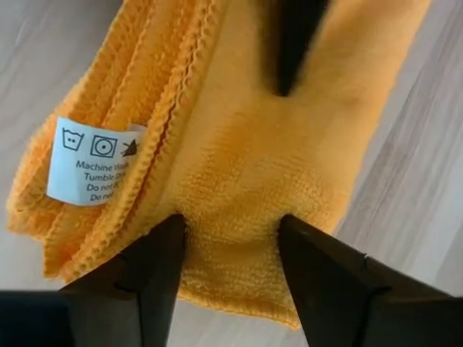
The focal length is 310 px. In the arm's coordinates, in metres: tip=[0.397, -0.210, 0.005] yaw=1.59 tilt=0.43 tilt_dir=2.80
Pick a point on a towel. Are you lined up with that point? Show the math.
Towel: pixel (249, 158)
Where the gripper would land: (230, 231)
Error right in the picture ≈ 0.004 m
Error up in the picture ≈ 0.025 m
Picture right, in the arm's axes = (cos(yaw), sin(yaw)) = (cos(1.59), sin(1.59)) = (-0.019, 1.000)
Picture up, in the arm's axes = (-sin(yaw), cos(yaw)) = (-1.000, -0.019)
Move = error right · picture right + error up · picture up = 0.004 · (-0.019, 1.000) + 0.025 · (-1.000, -0.019) = (-0.025, 0.004) m
Target = tip + move = (0.397, -0.210) + (-0.025, 0.004) = (0.372, -0.206) m
Distance to move = √((-0.025)² + 0.004²) = 0.025 m
Lined up (within 0.02 m)? 0.025 ≥ 0.02, so no
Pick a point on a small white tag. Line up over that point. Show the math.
Small white tag: pixel (95, 150)
Where the gripper would land: (230, 231)
Error right in the picture ≈ -0.043 m
Error up in the picture ≈ 0.026 m
Picture right, in the arm's axes = (cos(yaw), sin(yaw)) = (cos(1.59), sin(1.59)) = (-0.019, 1.000)
Picture up, in the arm's axes = (-sin(yaw), cos(yaw)) = (-1.000, -0.019)
Move = error right · picture right + error up · picture up = -0.043 · (-0.019, 1.000) + 0.026 · (-1.000, -0.019) = (-0.025, -0.043) m
Target = tip + move = (0.397, -0.210) + (-0.025, -0.043) = (0.372, -0.253) m
Distance to move = √((-0.025)² + (-0.043)²) = 0.050 m
Lined up to begin with (within 0.02 m)? 0.050 ≥ 0.02, so no
